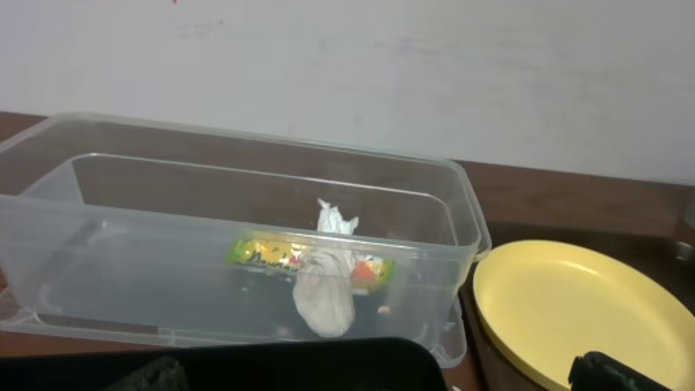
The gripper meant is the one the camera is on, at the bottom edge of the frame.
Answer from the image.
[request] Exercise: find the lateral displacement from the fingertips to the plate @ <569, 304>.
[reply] Right: 16.7 centimeters.
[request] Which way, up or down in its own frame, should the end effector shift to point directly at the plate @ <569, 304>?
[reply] Down.
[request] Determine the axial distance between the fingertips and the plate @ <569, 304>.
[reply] 23.7 centimeters.
